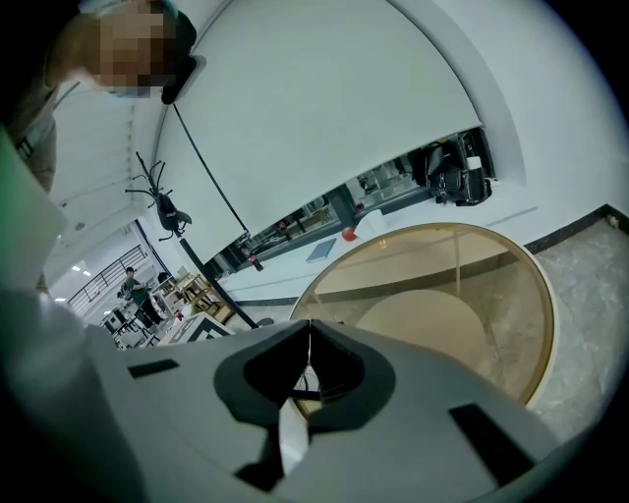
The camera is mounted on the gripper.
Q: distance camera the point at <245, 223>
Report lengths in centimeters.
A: 122.3 centimeters
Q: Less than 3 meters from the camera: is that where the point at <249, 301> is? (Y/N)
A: Y
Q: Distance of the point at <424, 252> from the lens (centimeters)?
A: 44.5 centimeters
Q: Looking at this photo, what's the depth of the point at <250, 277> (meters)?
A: 1.411 meters
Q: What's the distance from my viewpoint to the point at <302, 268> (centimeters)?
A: 96.2 centimeters
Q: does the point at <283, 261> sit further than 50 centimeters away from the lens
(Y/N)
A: Y
